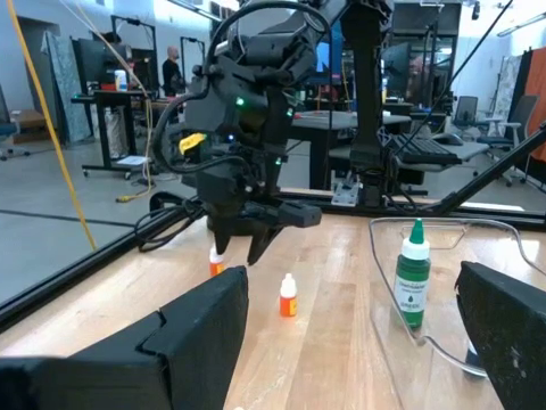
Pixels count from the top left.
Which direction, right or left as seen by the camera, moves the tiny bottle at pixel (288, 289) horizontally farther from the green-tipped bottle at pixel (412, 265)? left
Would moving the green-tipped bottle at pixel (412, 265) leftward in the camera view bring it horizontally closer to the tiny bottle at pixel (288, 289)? yes
